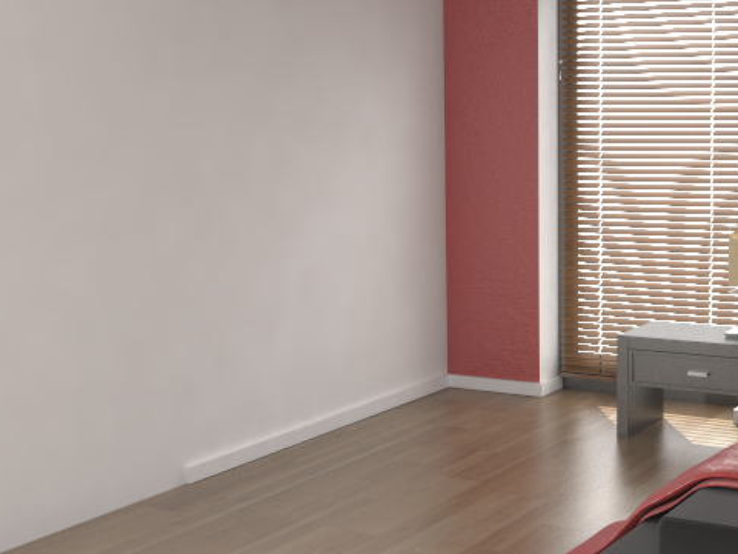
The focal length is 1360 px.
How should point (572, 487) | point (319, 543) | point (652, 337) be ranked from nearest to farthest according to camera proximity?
point (319, 543) → point (572, 487) → point (652, 337)

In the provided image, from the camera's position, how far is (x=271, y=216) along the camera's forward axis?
213 inches

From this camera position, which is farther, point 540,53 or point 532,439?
point 540,53

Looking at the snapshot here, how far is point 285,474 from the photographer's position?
515 cm

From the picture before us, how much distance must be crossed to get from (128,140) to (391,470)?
61.5 inches

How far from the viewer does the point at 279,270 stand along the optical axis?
5.46 metres

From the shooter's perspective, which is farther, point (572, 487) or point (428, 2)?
point (428, 2)

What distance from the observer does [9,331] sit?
434 centimetres

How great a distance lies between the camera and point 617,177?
20.4 ft

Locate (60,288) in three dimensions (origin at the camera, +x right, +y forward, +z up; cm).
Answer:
(-99, 450, -4)

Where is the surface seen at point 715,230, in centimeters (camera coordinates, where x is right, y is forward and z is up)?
(154, 596, 21)

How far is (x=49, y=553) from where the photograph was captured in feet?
14.3

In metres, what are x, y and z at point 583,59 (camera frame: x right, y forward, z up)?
(0.99, 6.21, 1.00)

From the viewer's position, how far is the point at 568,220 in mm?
6379

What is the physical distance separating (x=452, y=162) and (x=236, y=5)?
1669 mm

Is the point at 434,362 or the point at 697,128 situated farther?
the point at 434,362

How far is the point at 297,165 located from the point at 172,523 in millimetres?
1609

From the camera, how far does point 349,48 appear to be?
578 centimetres

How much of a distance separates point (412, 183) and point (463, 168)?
32 centimetres

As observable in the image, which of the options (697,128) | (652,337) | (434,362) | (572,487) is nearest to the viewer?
(572,487)

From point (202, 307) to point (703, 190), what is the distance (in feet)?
7.65

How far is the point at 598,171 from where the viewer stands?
246 inches

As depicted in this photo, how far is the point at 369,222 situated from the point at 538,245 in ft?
2.75
